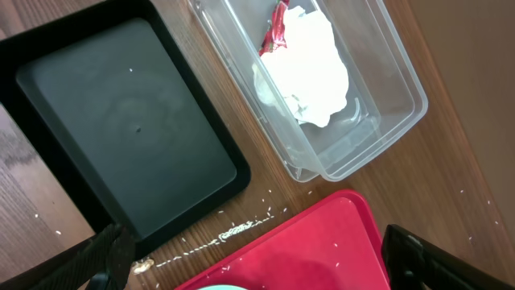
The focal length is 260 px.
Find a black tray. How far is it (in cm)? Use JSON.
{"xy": [137, 147], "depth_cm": 33.1}
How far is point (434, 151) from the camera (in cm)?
48.2
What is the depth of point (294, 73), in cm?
36.5
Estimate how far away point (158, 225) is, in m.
0.338
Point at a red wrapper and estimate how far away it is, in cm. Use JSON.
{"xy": [274, 40], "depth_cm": 36.1}
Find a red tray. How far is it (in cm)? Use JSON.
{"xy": [317, 253], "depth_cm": 40.4}
